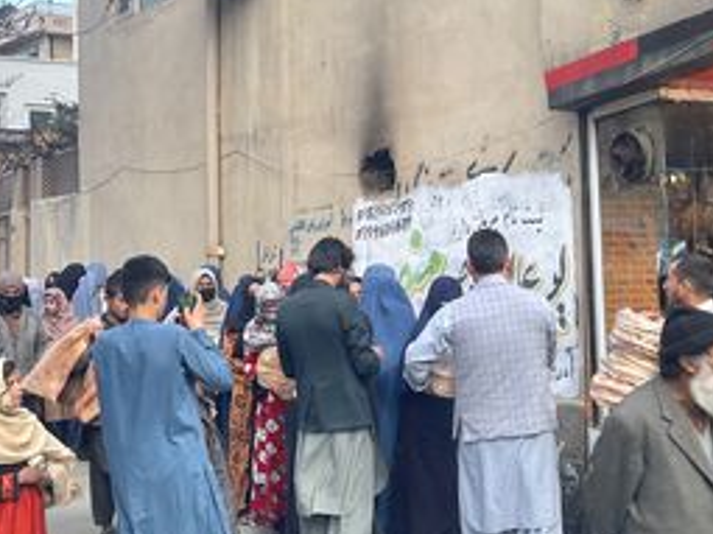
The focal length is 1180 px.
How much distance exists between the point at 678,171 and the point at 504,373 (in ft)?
7.06

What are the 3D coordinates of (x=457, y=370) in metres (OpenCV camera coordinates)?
(0.50, 0.52, 5.92)

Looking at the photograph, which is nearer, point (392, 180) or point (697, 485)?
point (697, 485)

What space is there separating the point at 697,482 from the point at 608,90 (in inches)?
148

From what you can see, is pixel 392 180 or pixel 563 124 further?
pixel 392 180

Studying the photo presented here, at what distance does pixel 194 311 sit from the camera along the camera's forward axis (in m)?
5.14

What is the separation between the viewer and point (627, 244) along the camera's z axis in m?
7.45

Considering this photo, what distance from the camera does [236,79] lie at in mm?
11995

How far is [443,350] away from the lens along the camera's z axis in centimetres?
600

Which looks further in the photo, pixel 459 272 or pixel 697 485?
pixel 459 272

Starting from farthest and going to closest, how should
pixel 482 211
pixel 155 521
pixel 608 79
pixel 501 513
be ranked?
pixel 482 211
pixel 608 79
pixel 501 513
pixel 155 521

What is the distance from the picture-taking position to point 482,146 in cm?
857

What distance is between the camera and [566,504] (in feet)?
25.0

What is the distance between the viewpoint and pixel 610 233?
297 inches

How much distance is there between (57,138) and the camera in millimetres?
18334

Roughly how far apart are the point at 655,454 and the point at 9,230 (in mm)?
16165

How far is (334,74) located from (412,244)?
1.97 m

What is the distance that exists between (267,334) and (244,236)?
175 inches

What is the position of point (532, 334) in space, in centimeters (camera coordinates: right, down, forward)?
(84, 33, 571)

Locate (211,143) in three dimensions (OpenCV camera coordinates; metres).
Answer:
(-1.51, -1.27, 12.16)

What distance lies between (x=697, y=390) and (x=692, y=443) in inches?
6.9

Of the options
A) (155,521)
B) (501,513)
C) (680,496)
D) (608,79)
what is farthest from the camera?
(608,79)

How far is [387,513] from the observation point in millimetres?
7009
